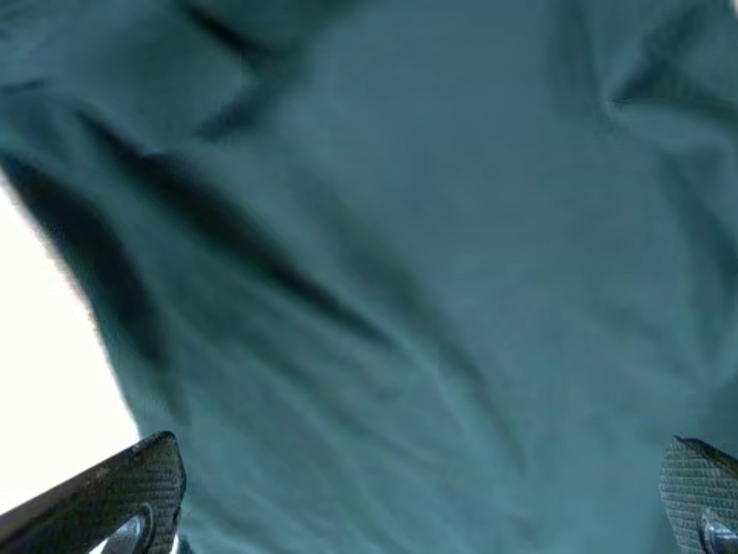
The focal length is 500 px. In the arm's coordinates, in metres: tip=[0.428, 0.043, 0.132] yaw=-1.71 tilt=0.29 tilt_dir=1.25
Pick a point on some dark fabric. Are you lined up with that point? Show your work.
Dark fabric: pixel (457, 208)
Where the gripper would land: (526, 241)
Error right in the image ≈ -0.032 m
Error up in the image ≈ 0.013 m
Image right, in the arm's axes = (cos(yaw), sin(yaw)) = (cos(-1.71), sin(-1.71)) = (-0.139, -0.990)
Image up, in the arm's axes = (-sin(yaw), cos(yaw)) = (0.990, -0.139)
Move = error right × image right + error up × image up = -0.032 × (-0.139, -0.990) + 0.013 × (0.990, -0.139) = (0.017, 0.030) m
Goal = tip + move = (0.428, 0.043) + (0.017, 0.030) = (0.445, 0.073) m
Length of the move = √(0.017² + 0.030²) = 0.034 m
Lined up (within 0.02 m)? 0.034 ≥ 0.02, so no
